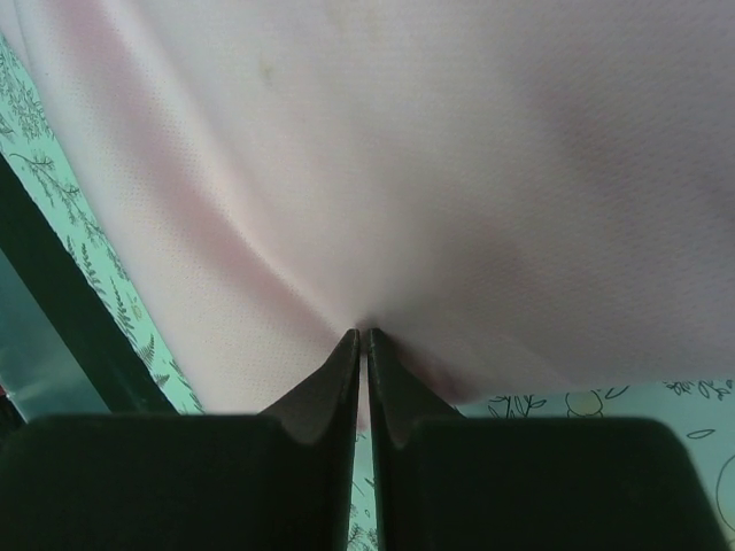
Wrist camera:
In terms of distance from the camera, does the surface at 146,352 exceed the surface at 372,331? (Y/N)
Y.
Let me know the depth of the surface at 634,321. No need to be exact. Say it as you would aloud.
Ten centimetres.
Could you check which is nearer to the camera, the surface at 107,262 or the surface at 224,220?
The surface at 224,220.
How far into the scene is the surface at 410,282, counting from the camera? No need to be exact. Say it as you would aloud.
Twelve centimetres.
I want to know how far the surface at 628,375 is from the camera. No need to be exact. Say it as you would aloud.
Ten centimetres.
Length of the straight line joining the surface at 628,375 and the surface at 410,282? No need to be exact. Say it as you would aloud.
Six centimetres.
